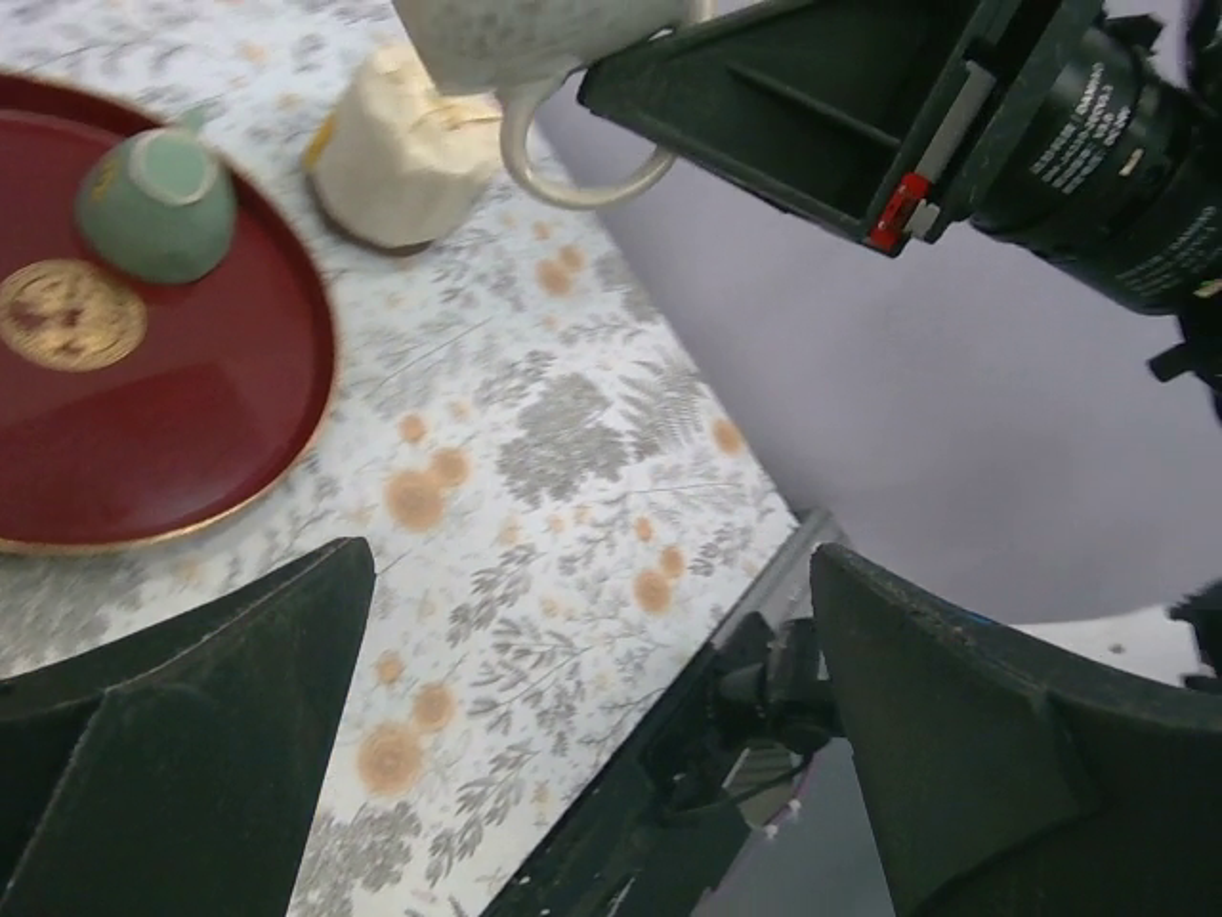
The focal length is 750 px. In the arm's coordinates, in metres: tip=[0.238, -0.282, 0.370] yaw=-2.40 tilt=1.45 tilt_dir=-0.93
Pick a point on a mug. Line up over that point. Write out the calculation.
Mug: at (155, 201)
Where the gripper would land: (182, 769)
Offset right in the image ≈ -0.107 m
Offset up in the image ≈ 0.286 m
Image right, in the arm's axes = (cos(yaw), sin(yaw)) = (cos(-2.40), sin(-2.40)) = (-0.737, -0.675)
Image up, in the arm's axes = (-sin(yaw), cos(yaw)) = (0.675, -0.737)
Move = offset right × image right + offset up × image up = -0.107 × (-0.737, -0.675) + 0.286 × (0.675, -0.737) = (0.272, -0.139) m
Goal = tip + move = (0.238, -0.282) + (0.272, -0.139) = (0.510, -0.421) m
Distance to move = √(0.272² + (-0.139)²) = 0.305 m
Lined up before moving (within 0.02 m)? 0.305 ≥ 0.02, so no
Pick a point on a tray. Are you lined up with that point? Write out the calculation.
Tray: at (155, 411)
Where the gripper would land: (182, 769)
Offset right in the image ≈ -0.068 m
Offset up in the image ≈ 0.191 m
Image right, in the arm's axes = (cos(yaw), sin(yaw)) = (cos(-2.40), sin(-2.40)) = (-0.737, -0.675)
Image up, in the arm's axes = (-sin(yaw), cos(yaw)) = (0.675, -0.737)
Move = offset right × image right + offset up × image up = -0.068 × (-0.737, -0.675) + 0.191 × (0.675, -0.737) = (0.179, -0.095) m
Goal = tip + move = (0.238, -0.282) + (0.179, -0.095) = (0.417, -0.377) m
Distance to move = √(0.179² + (-0.095)²) = 0.203 m
Lined up (within 0.02 m)? 0.203 ≥ 0.02, so no
